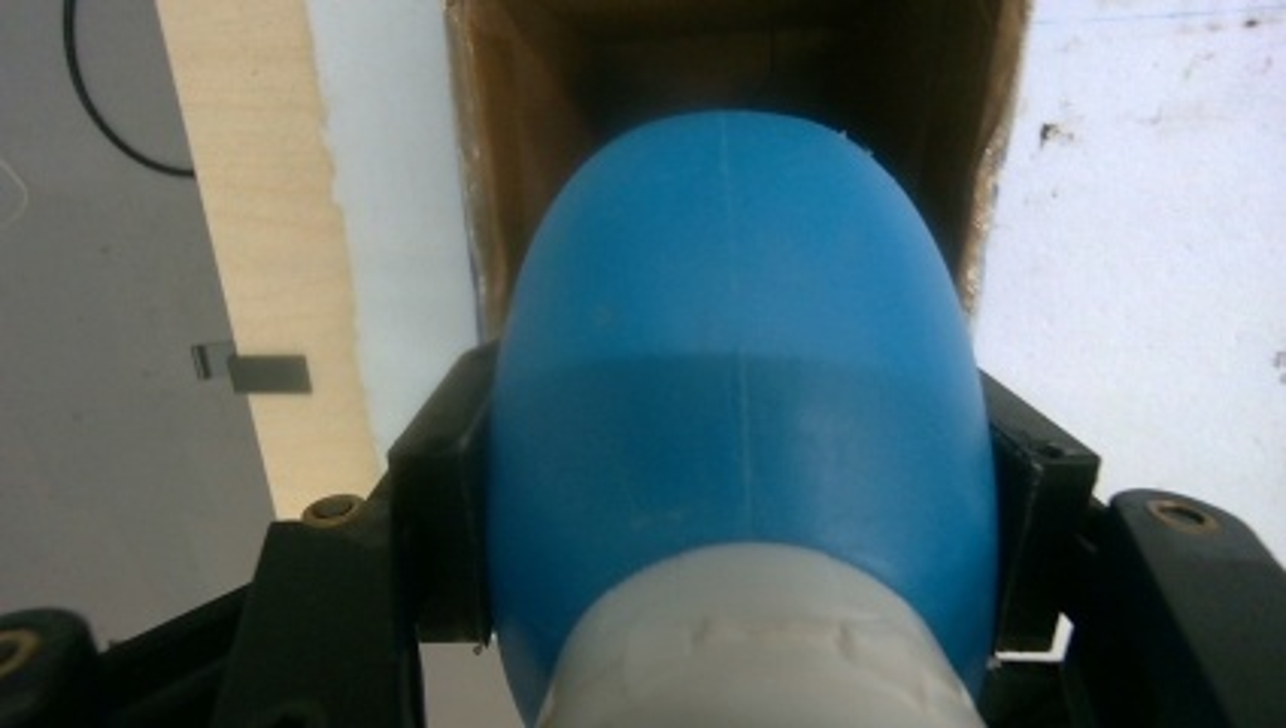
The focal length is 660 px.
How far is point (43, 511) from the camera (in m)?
1.224
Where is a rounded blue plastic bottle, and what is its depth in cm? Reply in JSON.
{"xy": [738, 398], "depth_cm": 6.6}
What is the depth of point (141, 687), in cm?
6.4
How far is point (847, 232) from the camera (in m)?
0.076
